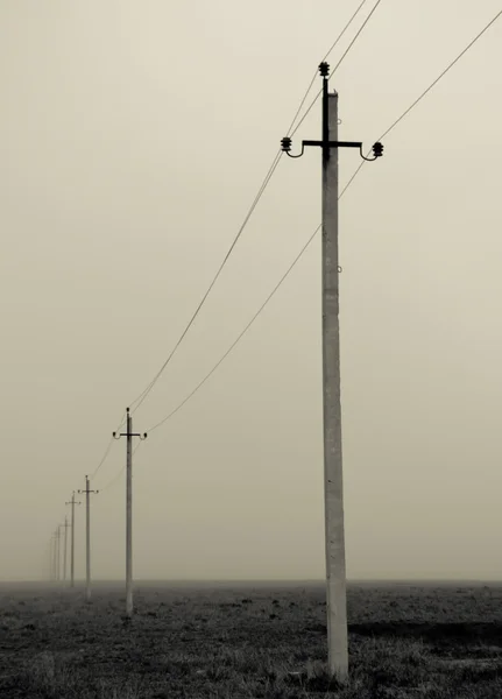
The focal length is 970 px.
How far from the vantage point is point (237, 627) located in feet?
111

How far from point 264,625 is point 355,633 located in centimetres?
638

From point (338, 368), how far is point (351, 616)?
24.3 m

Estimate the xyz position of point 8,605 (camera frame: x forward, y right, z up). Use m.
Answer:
(64.25, -16.06, -16.95)

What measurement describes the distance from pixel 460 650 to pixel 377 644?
2053 millimetres

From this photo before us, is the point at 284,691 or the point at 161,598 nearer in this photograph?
the point at 284,691

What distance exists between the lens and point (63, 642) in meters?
29.7

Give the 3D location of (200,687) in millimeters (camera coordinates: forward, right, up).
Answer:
(17531, -906, -6120)

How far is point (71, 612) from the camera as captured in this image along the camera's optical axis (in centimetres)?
4925

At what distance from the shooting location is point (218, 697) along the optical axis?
15.9m

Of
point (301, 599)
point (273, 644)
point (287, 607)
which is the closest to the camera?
point (273, 644)

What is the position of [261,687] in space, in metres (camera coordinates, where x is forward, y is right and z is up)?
(16.77, 0.18, -5.85)

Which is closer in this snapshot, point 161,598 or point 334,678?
point 334,678

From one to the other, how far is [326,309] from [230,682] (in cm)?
708

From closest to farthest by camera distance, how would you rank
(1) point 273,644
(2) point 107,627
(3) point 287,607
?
1. (1) point 273,644
2. (2) point 107,627
3. (3) point 287,607

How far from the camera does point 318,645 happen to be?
25.2 metres

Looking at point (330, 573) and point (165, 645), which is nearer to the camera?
point (330, 573)

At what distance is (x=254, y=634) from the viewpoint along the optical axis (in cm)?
3028

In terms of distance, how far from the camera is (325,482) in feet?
55.2

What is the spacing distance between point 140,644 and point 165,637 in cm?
239

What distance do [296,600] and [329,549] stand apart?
150 feet

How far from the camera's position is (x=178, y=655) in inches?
931

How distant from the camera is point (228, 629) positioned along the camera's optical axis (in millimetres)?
32875
